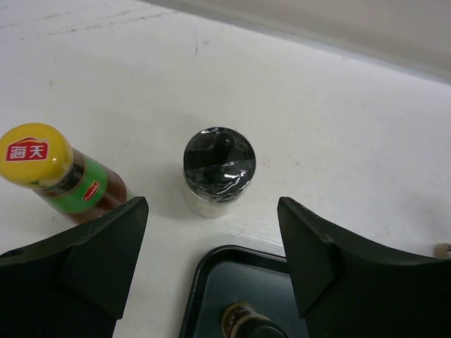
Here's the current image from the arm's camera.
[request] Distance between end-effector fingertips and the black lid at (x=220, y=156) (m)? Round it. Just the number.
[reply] 0.08
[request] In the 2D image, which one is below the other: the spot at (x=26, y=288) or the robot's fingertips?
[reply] the spot at (x=26, y=288)
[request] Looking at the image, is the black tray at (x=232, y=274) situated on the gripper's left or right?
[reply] right
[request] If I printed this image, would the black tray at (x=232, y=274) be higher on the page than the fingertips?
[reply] no
